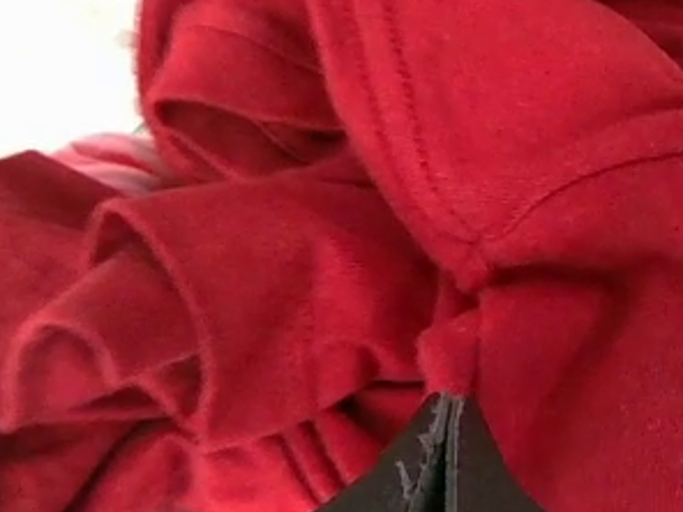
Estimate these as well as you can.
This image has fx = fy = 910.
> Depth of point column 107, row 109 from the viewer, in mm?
258 millimeters
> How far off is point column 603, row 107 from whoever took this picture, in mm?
168 millimeters
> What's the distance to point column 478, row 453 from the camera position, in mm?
115 millimeters
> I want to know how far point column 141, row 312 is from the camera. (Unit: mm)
166 millimeters
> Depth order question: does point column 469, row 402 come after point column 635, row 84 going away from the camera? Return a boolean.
false
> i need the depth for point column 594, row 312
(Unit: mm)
161 millimeters
